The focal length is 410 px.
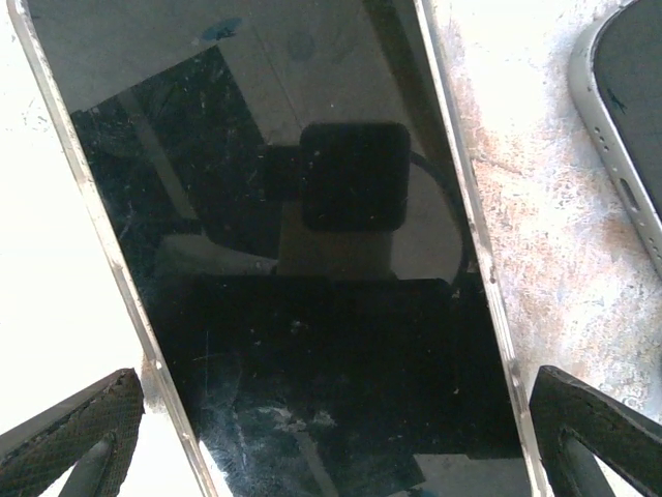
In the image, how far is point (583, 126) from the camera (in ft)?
0.287

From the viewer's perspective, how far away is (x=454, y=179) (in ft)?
0.260

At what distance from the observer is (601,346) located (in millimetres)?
97

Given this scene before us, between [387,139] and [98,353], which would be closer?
[387,139]

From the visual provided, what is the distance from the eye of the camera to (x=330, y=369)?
0.086 m

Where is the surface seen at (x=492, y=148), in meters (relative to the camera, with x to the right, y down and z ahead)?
(0.036, -0.022, 0.088)

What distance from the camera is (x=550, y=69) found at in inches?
3.35

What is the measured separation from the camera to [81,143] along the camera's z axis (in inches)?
3.05

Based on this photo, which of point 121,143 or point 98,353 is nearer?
point 121,143

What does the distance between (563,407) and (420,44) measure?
7.7cm

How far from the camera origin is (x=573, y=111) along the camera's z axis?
87mm

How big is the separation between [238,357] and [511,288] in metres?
0.064

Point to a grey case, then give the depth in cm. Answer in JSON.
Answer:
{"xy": [626, 114], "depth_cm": 8.0}

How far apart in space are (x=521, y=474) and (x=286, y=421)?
0.055 m

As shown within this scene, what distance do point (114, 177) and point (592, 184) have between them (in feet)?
0.332

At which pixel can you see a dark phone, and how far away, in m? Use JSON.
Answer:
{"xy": [300, 259], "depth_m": 0.082}

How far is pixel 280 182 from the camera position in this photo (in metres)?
0.079

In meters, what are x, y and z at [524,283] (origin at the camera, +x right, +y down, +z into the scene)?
(0.045, 0.008, 0.094)

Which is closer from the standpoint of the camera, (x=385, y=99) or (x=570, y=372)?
(x=385, y=99)
